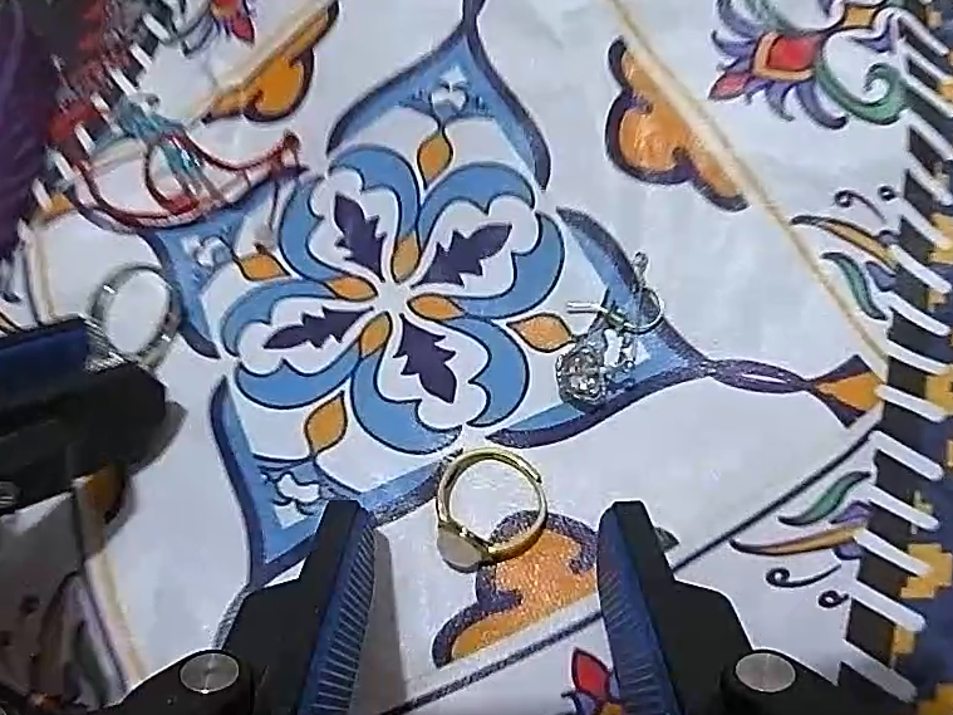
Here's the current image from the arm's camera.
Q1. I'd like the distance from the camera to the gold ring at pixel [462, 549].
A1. 127mm

